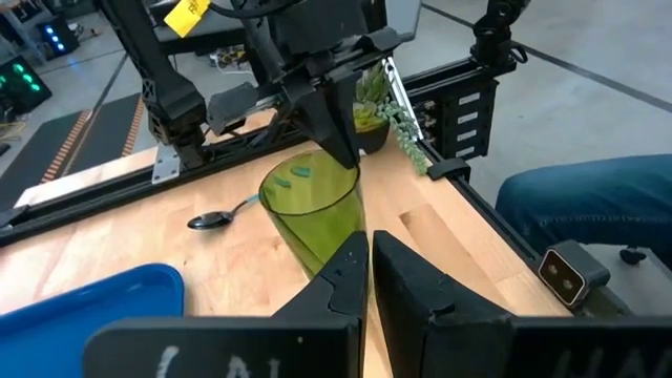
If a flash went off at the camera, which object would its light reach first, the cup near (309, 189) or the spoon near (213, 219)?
The cup.

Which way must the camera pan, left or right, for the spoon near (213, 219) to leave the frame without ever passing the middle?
Right.

